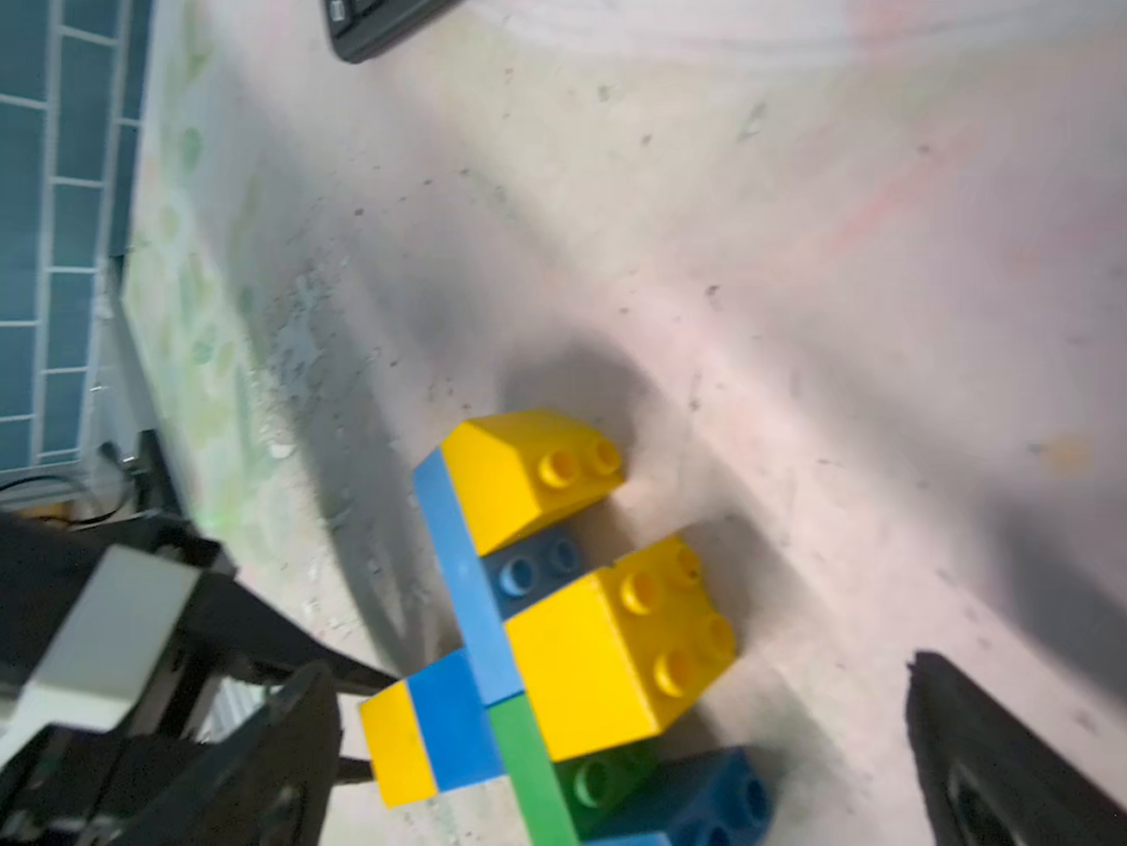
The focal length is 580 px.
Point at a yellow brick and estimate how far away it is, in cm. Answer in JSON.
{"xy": [625, 644], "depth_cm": 12.0}
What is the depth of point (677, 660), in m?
0.123
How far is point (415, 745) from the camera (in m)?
0.170
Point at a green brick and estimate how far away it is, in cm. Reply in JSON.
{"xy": [567, 794], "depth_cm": 13.4}
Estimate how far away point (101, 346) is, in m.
0.641
